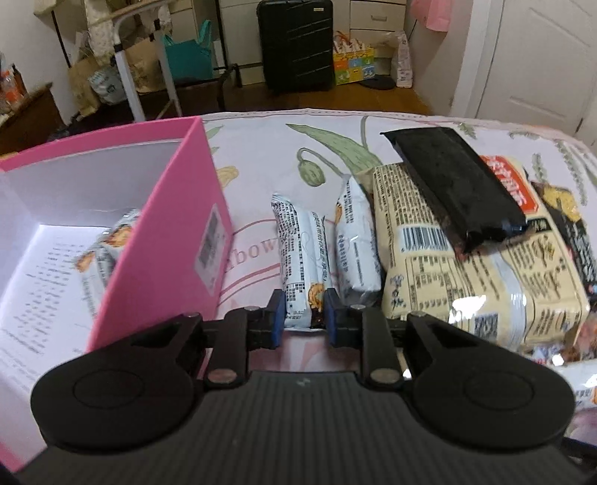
Prompt: Estimate the distance between the camera and the white snack bar at (301, 257).
Response: 6.6 inches

Prompt: How far away from the viewer does the point at (138, 115) sit?
Response: 29.1 inches

Prompt: which is nearer, the cream noodle pack at (466, 269) or the black packet at (459, 187)
Response: the cream noodle pack

Prompt: So which is further, the point at (88, 143) or the pink box at (168, 224)?
Response: the point at (88, 143)

Prompt: How far does the point at (134, 103) lie from the point of view of this shot?
Response: 27.7 inches

Prompt: Find out if the point at (541, 230) is farther than 2 inches from the camera
Return a boolean.
Response: true

